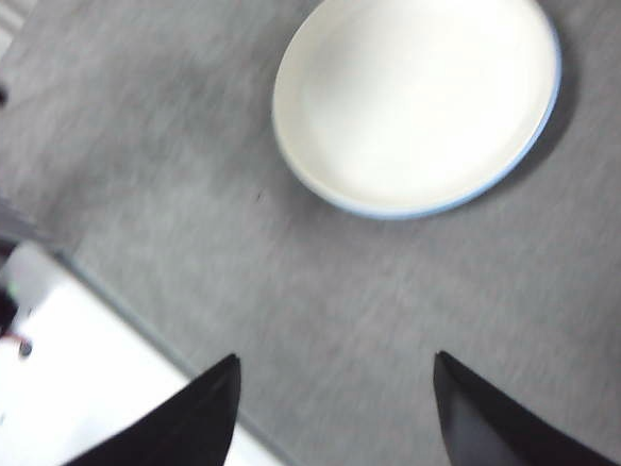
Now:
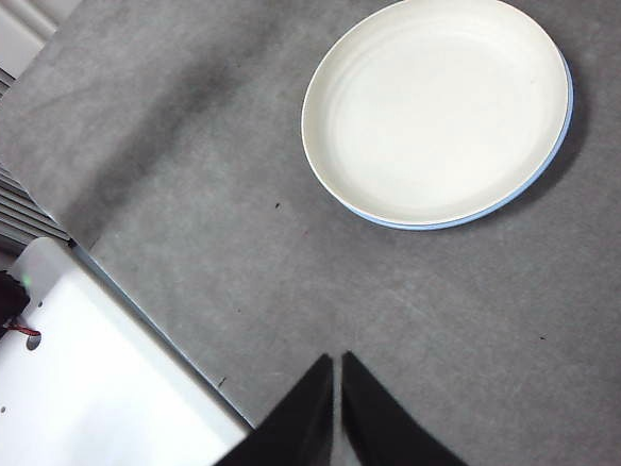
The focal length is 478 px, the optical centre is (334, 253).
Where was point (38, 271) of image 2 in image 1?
[25, 279]
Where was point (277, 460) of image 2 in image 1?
on the gripper
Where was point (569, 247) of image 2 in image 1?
[565, 222]
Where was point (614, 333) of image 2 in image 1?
[616, 311]
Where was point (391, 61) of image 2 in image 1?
[368, 35]
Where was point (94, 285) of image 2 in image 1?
[78, 292]
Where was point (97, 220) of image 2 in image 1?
[76, 225]
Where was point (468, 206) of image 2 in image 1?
[456, 186]
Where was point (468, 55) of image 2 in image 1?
[448, 24]
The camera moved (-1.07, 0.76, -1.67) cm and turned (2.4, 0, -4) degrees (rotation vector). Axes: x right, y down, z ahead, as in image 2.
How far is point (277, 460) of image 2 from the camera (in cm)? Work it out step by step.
In image 1: it moves with the camera, so can't triangulate
Estimated depth: about 7.5 cm
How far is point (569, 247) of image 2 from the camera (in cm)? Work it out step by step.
In image 1: (565, 222)
Lens distortion: small
Corrected for the turn = (565, 222) rotated by (-2.4, 0, 4) degrees = (566, 258)
Shift in y = 258 - 247 = 11 px
Pixels from centre = 258 - 253 = 5 px
Depth = (focal length * move down - pixels from centre * move ahead) / shift = (478 * 0.76 - 5 * (-1.67)) / 11 = (363.28 - (-8.35)) / 11 = 371.63 / 11 = 33.8 cm
